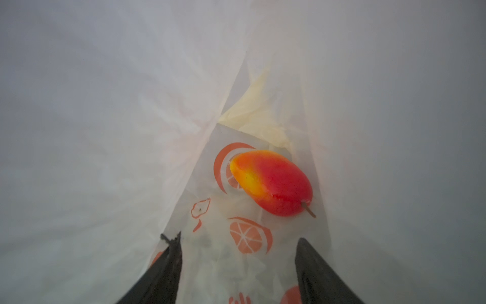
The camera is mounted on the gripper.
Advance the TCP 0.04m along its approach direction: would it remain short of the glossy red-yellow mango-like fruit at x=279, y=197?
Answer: yes
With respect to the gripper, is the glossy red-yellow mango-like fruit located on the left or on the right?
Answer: right
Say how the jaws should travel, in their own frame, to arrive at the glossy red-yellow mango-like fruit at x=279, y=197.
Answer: 0.038m to the right / 0.024m down / 0.067m forward
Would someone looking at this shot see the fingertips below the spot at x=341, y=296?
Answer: no
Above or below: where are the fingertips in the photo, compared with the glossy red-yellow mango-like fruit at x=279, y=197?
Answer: below
